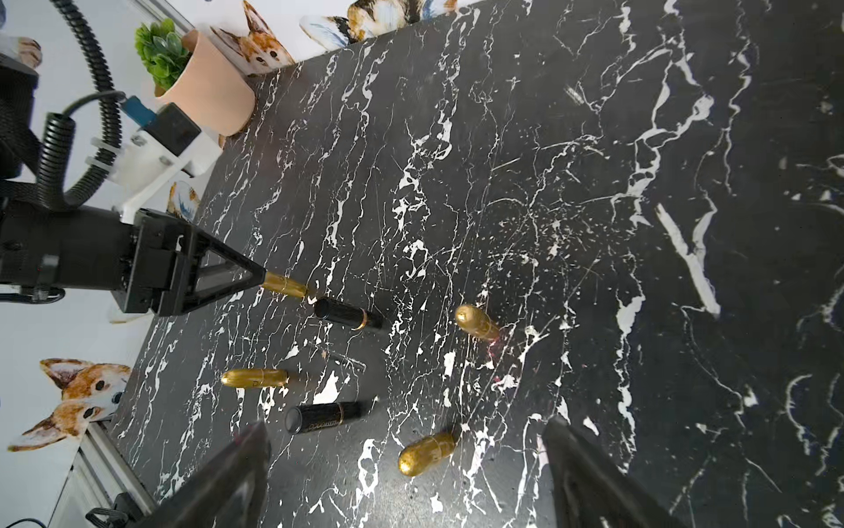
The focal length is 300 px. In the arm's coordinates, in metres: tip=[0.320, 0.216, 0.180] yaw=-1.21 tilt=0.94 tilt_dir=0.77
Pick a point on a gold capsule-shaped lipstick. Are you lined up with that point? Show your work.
Gold capsule-shaped lipstick: at (476, 323)
Where the gripper would land if it went straight down: (512, 409)
Gap right in the image ≈ -0.006 m
Gap up in the image ≈ 0.054 m
Image right, in the arm's axes = (cos(yaw), sin(yaw)) = (cos(-1.21), sin(-1.21)) = (0.353, -0.936)
Image up, in the arm's axes = (-sin(yaw), cos(yaw)) = (0.936, 0.353)
Move = gap right × image right + gap up × image up = -0.006 × (0.353, -0.936) + 0.054 × (0.936, 0.353) = (0.048, 0.025) m
New position = tip + move = (0.320, 0.216) + (0.048, 0.025) = (0.368, 0.241) m
Distance to move = √(0.048² + 0.025²) = 0.054 m
Lined up (within 0.02 m)? 0.054 ≥ 0.02, so no
